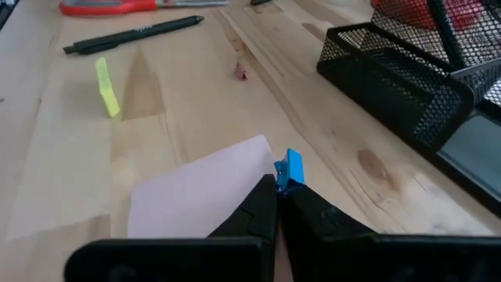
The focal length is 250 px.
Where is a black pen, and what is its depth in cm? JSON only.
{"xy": [86, 47], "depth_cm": 22.5}
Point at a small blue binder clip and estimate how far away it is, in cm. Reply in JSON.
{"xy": [287, 175], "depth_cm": 10.0}
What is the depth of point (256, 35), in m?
0.289
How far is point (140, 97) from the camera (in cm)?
19.3
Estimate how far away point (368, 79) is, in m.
0.198
